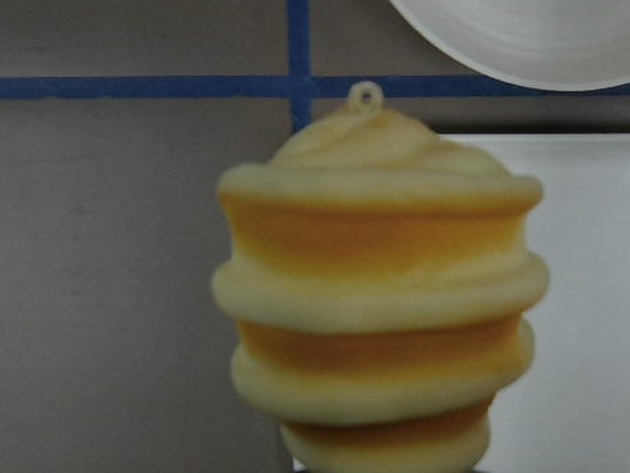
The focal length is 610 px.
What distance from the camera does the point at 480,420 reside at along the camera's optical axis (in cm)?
10.6

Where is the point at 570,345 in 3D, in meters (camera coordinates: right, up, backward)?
(0.137, -0.059, -0.323)

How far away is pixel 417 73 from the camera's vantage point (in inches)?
10.93

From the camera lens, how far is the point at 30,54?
27.6cm

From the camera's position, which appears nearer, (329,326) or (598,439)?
(329,326)

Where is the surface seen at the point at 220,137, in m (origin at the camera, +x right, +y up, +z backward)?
(-0.045, 0.047, -0.289)

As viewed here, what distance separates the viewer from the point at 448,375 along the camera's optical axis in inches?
3.92

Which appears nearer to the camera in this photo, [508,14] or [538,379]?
[508,14]

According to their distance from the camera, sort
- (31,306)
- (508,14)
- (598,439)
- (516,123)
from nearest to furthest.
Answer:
(508,14) → (516,123) → (31,306) → (598,439)

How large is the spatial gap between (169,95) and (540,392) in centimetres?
25.0

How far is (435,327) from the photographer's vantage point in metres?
0.097

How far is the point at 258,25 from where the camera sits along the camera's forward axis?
0.271 m

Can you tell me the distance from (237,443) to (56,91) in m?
0.212

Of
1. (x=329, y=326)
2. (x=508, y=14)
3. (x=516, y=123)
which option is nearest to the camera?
(x=329, y=326)

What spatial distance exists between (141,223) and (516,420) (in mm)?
231

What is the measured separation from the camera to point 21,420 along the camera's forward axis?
0.346m

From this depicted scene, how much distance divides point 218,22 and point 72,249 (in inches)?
5.31

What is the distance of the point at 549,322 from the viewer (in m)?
0.318

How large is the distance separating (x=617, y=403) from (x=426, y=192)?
30.0 centimetres

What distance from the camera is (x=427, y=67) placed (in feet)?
0.908

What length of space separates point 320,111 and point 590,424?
23.2cm

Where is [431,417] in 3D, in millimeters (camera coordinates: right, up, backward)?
(20, -31, -103)

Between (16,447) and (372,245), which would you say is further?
(16,447)
